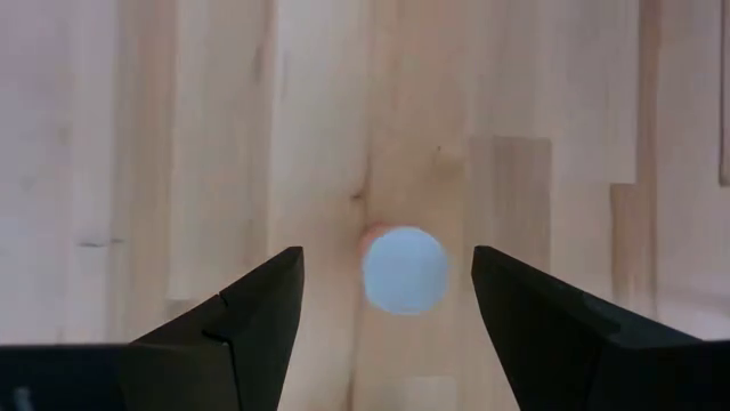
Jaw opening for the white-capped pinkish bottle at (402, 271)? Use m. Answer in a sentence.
To fit around the white-capped pinkish bottle at (402, 271), the fingers should spread 0.03 metres.

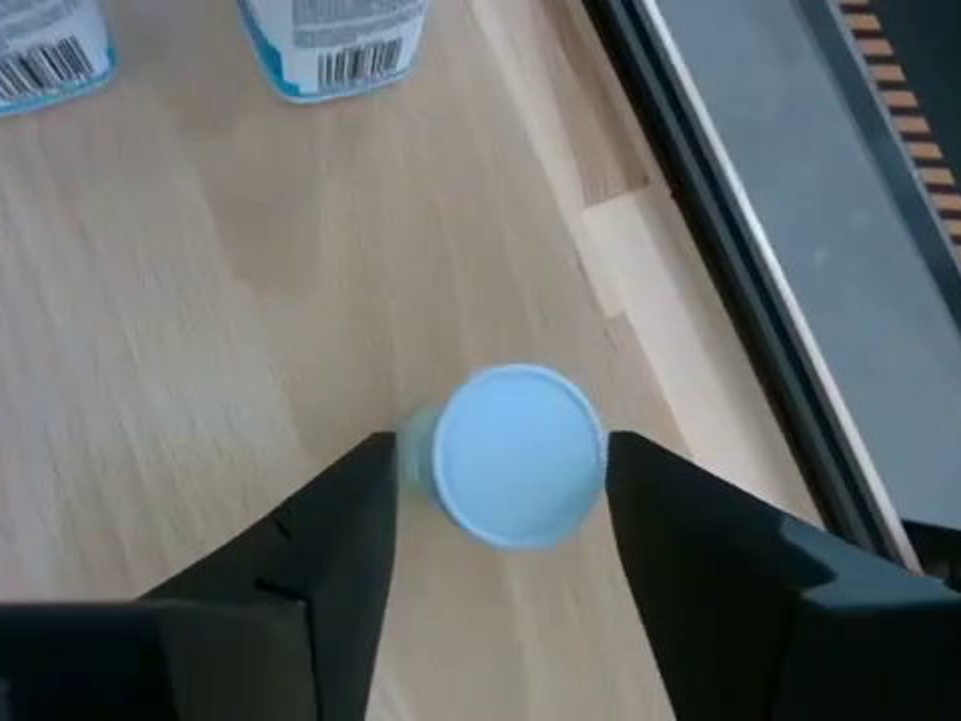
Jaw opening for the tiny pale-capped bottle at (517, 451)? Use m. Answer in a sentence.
To fit around the tiny pale-capped bottle at (517, 451), the fingers should spread 0.03 metres.

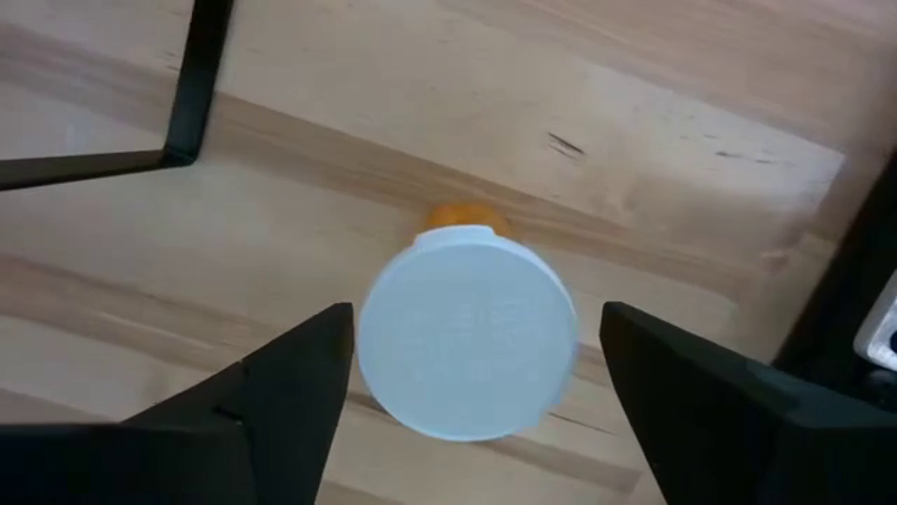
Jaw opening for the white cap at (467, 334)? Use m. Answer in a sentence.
To fit around the white cap at (467, 334), the fingers should spread 0.04 metres.

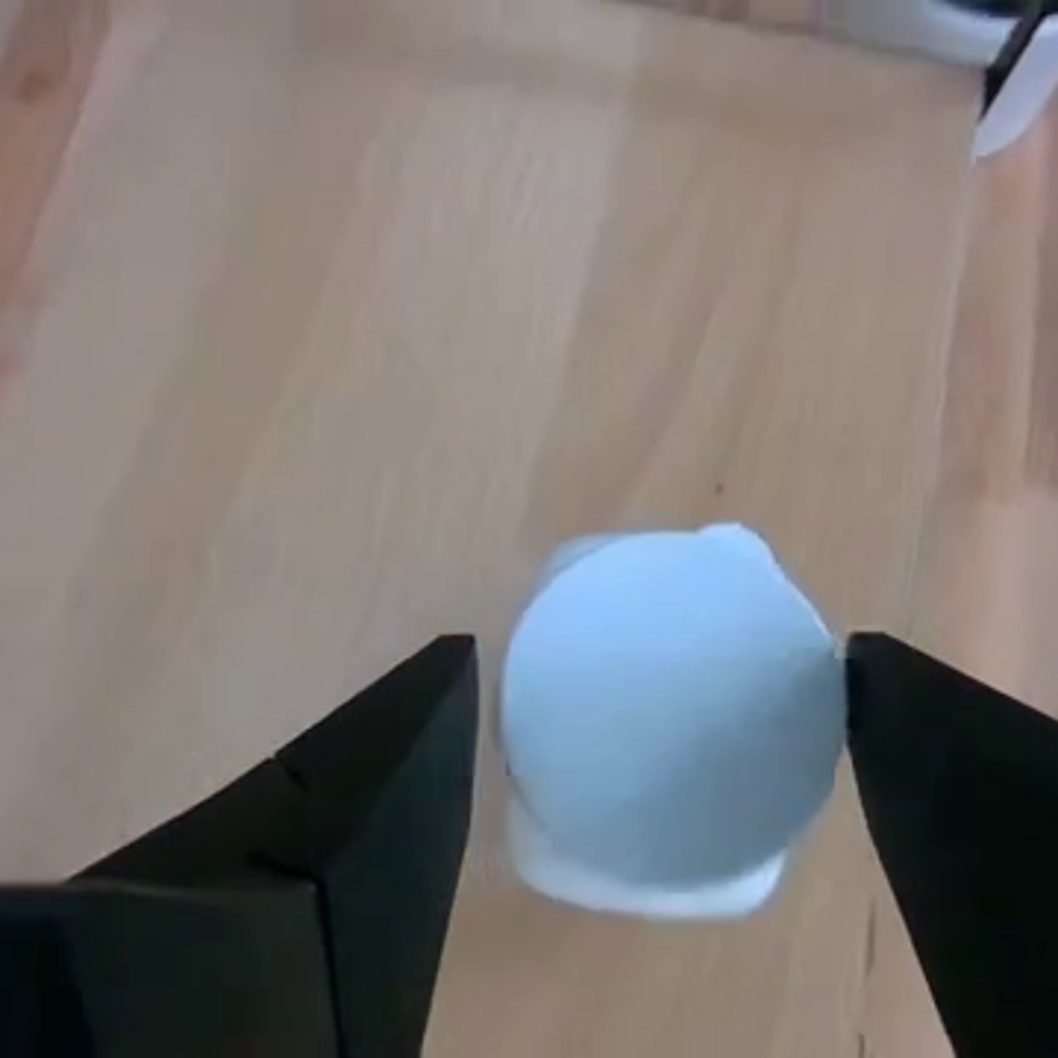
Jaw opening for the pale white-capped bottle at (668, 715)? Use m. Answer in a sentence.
To fit around the pale white-capped bottle at (668, 715), the fingers should spread 0.04 metres.

